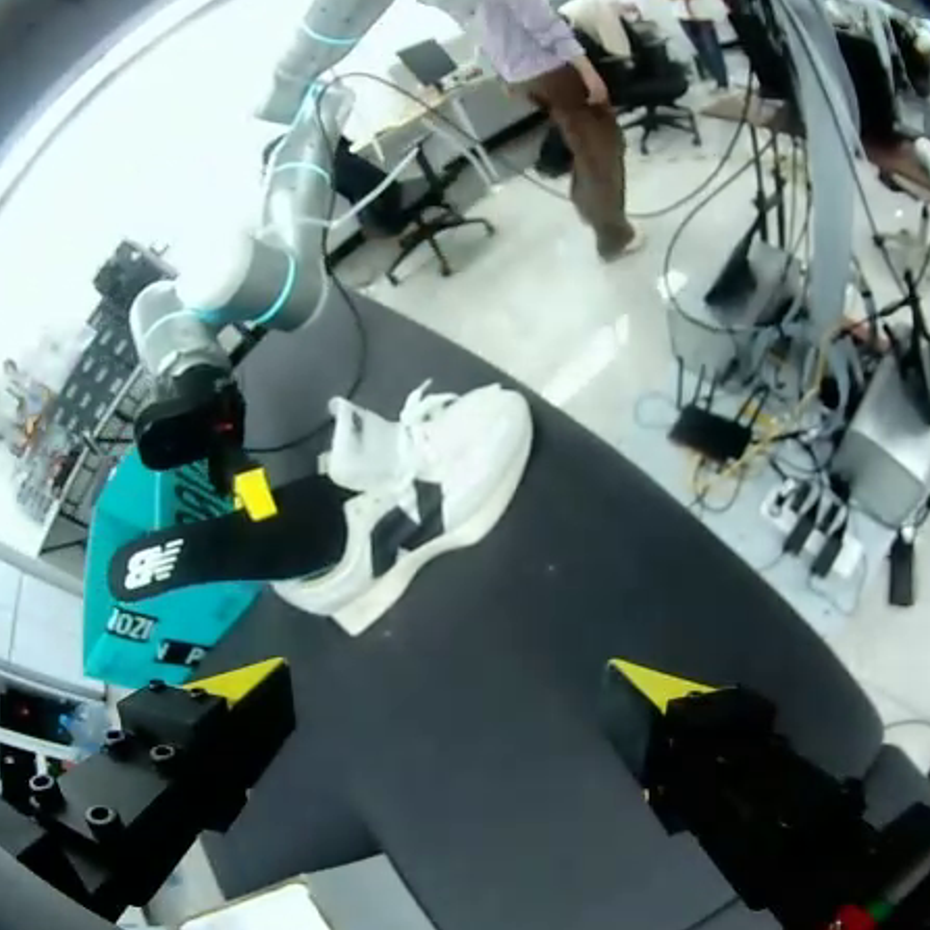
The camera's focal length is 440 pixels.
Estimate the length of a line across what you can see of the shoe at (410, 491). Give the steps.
Actual span ≈ 22.9 cm
Endpoints: (369, 624), (440, 395)
Apparent span = √((440 − 369)² + (624 − 395)²) = 240 px
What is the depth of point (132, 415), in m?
2.677
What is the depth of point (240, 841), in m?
0.365
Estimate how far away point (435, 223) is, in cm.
212.6
